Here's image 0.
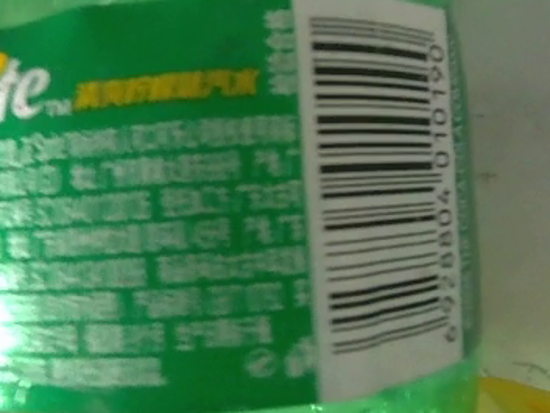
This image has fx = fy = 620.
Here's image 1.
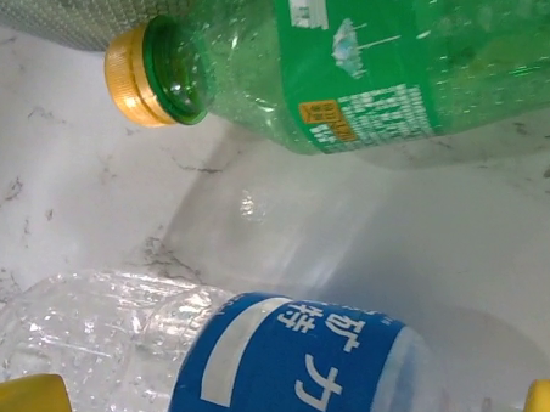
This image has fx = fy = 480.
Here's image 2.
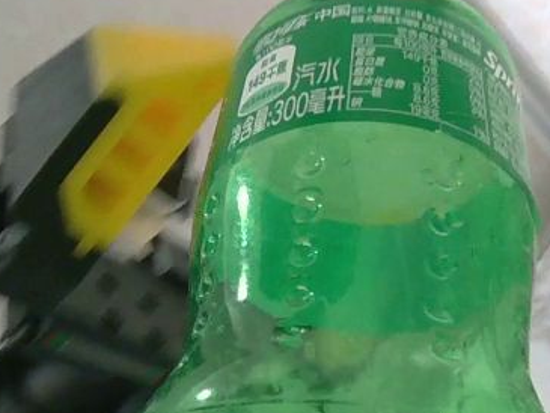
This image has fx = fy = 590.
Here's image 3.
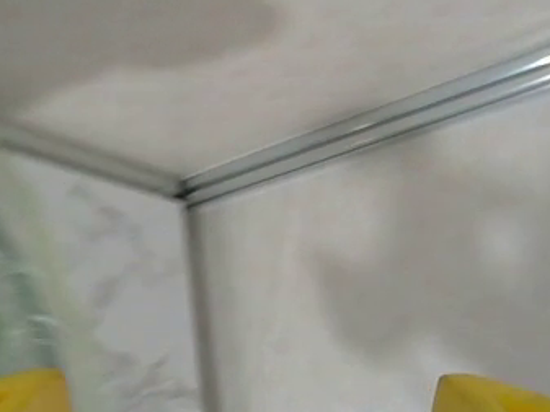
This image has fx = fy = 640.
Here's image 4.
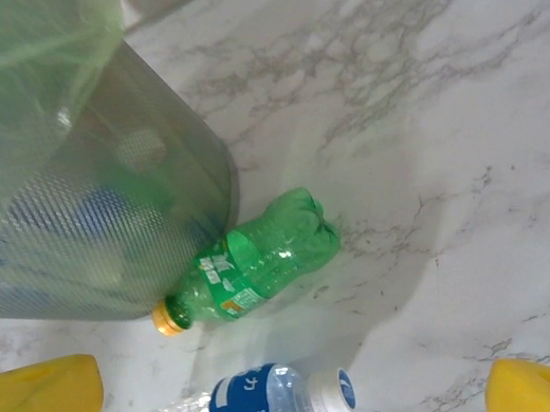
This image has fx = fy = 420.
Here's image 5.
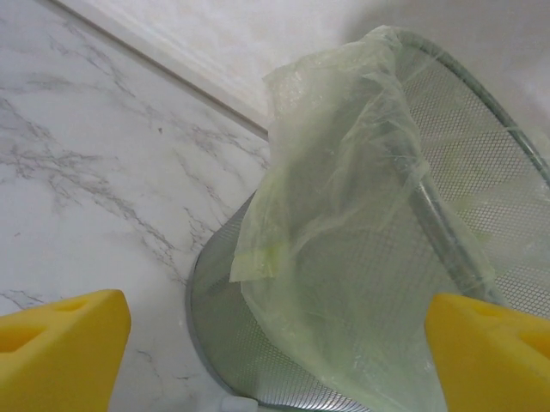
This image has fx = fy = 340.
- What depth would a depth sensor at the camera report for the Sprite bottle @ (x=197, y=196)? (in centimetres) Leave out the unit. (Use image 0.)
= 5.2
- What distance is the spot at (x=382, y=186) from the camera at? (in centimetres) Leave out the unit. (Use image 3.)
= 71.0
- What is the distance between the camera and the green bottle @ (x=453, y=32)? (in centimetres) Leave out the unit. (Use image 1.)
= 9.0
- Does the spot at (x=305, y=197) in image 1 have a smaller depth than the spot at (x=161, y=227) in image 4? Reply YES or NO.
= YES
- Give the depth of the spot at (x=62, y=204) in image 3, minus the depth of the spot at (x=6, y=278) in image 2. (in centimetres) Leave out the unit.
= 45.9
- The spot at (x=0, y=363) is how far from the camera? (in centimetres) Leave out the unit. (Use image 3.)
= 19.8
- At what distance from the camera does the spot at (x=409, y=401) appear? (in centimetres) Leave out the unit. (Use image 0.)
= 6.3
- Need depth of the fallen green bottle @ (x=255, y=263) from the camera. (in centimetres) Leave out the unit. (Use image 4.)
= 29.7
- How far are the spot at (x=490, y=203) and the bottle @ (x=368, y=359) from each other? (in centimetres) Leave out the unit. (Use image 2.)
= 3.0
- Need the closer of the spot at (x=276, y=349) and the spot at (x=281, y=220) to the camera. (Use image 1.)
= spot at (x=276, y=349)
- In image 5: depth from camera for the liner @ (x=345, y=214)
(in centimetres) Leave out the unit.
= 13.9
